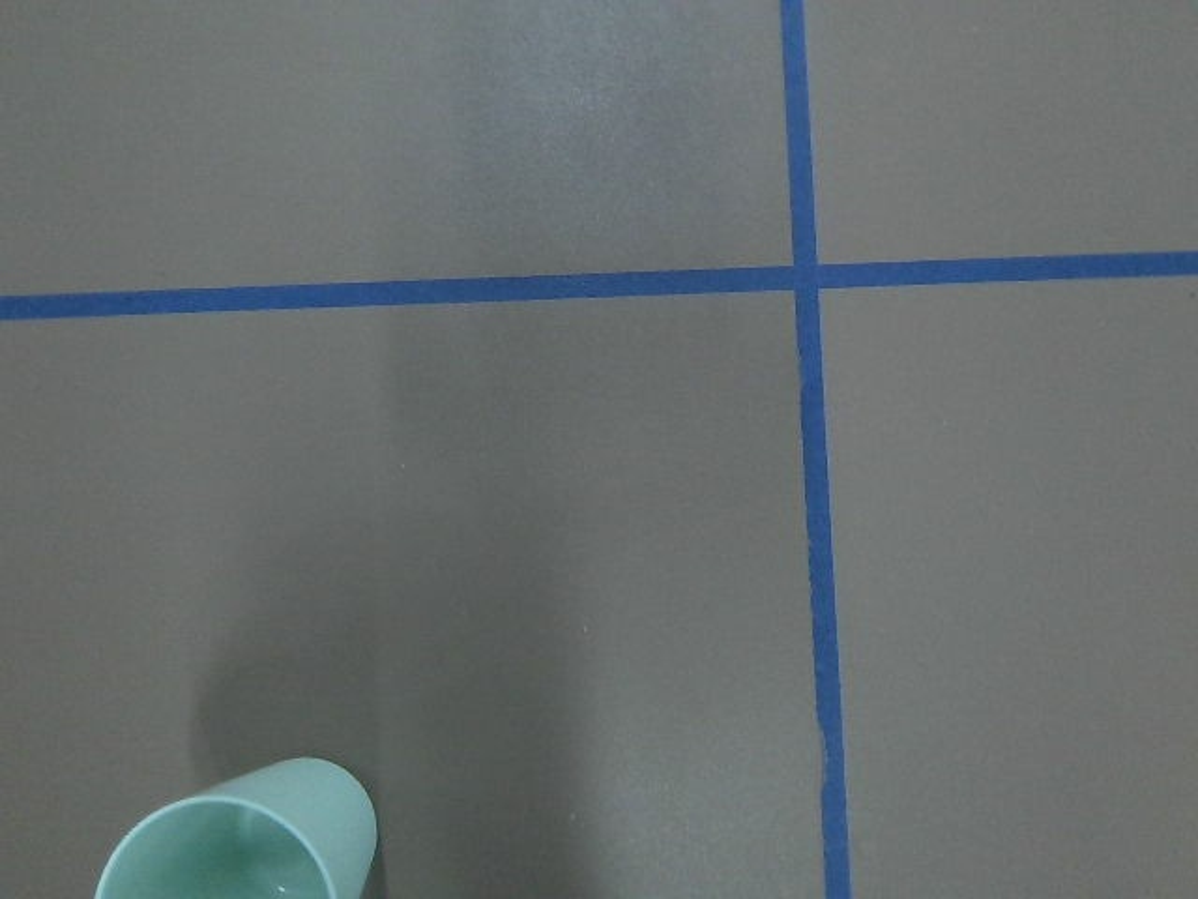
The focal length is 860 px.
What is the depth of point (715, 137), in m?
0.368
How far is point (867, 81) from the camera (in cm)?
37.0
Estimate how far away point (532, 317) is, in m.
0.363
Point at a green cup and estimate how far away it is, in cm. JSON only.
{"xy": [242, 840], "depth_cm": 34.3}
